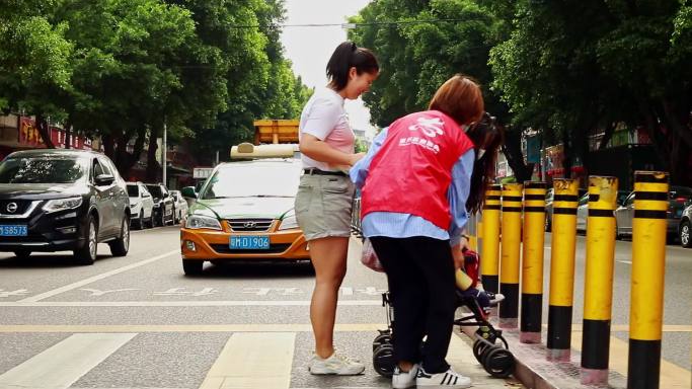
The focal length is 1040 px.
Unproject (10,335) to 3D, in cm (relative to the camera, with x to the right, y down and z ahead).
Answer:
(-240, 101, 742)

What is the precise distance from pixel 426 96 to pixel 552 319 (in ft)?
118

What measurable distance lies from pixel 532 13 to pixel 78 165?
601 inches

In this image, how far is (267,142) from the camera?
27.1 meters

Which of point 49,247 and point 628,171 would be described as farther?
point 628,171

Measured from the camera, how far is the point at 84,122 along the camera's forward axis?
118 feet

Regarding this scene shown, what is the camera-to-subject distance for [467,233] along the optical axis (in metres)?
9.59

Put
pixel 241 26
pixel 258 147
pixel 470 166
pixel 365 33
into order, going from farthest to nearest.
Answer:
pixel 365 33 → pixel 241 26 → pixel 258 147 → pixel 470 166

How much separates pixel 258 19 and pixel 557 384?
4811 cm

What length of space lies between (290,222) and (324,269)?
6.60 meters

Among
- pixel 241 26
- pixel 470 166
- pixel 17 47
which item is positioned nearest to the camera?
pixel 470 166

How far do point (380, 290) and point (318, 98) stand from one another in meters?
5.61

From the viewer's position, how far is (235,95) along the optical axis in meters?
44.8

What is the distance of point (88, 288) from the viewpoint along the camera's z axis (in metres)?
11.1

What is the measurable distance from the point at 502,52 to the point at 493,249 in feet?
76.9

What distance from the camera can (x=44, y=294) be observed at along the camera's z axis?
1044 cm

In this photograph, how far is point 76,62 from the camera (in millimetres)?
34315

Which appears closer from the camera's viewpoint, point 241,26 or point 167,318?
point 167,318

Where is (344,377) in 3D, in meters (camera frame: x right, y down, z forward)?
(-0.01, 1.03, 5.81)

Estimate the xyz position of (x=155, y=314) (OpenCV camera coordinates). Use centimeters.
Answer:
(-161, 101, 874)

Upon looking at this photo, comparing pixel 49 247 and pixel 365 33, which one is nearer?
pixel 49 247

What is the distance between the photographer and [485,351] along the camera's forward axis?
5805mm

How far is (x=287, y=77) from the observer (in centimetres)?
7969
